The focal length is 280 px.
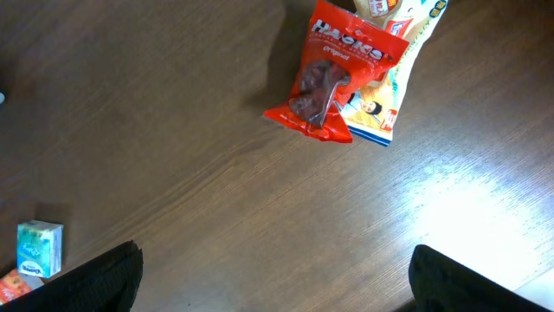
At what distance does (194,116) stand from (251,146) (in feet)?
0.300

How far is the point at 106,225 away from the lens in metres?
0.420

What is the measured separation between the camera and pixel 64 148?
0.412 meters

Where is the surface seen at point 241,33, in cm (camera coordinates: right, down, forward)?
(-4.6, -16.6, 38.2)

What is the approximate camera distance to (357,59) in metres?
0.300

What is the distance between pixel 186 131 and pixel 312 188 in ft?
0.645

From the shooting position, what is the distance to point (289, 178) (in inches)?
15.70

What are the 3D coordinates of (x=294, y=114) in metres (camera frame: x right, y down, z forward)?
(0.023, -0.046, 0.319)

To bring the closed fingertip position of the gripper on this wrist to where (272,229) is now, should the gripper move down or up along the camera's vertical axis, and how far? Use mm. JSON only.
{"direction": "down", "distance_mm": 72}

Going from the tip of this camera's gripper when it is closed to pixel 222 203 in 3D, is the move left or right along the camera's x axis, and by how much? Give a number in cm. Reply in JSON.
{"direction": "left", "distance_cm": 7.6}

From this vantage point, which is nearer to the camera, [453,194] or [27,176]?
[453,194]

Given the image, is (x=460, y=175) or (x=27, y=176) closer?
(x=460, y=175)

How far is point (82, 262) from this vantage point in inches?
16.86

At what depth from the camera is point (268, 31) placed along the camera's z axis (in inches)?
14.96

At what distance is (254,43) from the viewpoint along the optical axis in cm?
38.3

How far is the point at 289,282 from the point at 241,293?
74 millimetres

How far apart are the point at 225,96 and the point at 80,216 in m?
0.286

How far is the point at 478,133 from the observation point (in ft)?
1.245

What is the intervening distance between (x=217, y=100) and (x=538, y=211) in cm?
47.1

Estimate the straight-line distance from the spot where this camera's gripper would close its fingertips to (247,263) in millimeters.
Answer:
345

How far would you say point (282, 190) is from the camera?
1.315 feet

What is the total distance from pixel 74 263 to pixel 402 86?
54.0cm

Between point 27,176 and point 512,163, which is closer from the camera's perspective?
point 512,163

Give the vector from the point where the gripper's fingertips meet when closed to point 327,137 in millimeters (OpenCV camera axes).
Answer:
(58, -55, 214)

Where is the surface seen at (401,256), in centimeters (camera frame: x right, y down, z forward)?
(18.2, 14.6, 40.2)
